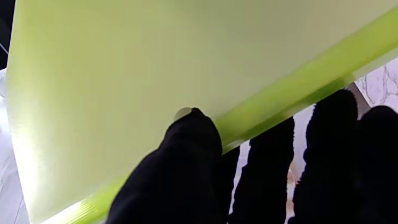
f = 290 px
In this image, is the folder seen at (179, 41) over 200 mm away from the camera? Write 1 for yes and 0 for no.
0
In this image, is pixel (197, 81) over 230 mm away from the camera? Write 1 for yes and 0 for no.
0
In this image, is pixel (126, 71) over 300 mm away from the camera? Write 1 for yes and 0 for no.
0
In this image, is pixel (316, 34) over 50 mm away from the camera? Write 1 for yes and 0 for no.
1
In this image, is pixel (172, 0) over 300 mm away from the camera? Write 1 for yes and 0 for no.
0
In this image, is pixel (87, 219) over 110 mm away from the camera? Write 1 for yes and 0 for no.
1
